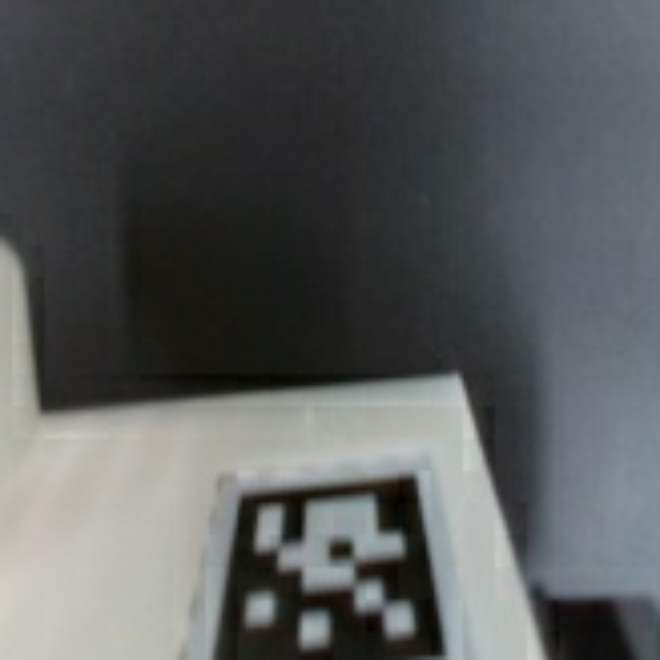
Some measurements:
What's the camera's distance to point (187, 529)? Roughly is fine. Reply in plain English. Relative to the camera, point (187, 529) sits at a depth of 7 cm.
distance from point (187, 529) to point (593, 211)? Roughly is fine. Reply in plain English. The direct distance between point (187, 529) and point (593, 211) works out to 6 cm.
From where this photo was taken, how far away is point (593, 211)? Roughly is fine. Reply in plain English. In this image, the depth of point (593, 211) is roughly 8 cm.
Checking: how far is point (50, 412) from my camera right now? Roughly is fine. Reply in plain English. From where the picture was taken, point (50, 412) is about 9 cm away.
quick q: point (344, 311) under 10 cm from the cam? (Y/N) Y.
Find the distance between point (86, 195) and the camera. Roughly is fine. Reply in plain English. In camera coordinates, point (86, 195) has a depth of 8 cm.
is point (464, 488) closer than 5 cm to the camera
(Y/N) N.
